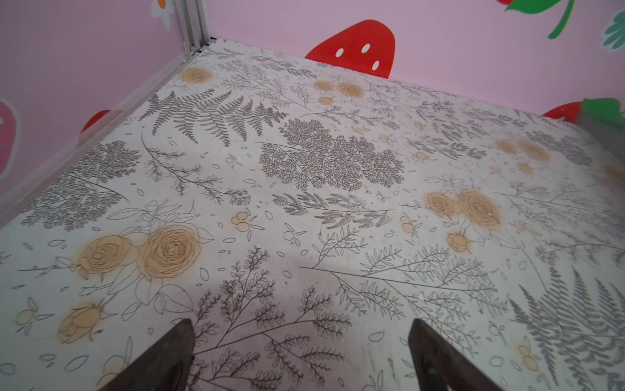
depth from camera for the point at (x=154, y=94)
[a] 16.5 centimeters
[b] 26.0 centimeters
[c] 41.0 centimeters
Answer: b
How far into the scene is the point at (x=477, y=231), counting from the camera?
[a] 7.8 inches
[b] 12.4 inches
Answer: a
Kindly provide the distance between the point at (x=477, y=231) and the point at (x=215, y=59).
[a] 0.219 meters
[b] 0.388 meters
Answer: b
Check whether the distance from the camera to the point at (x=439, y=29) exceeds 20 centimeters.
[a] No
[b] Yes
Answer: b
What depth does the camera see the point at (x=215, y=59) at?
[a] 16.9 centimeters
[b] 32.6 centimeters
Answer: b
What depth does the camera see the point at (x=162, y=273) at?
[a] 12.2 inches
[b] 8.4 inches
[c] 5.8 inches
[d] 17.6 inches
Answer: c
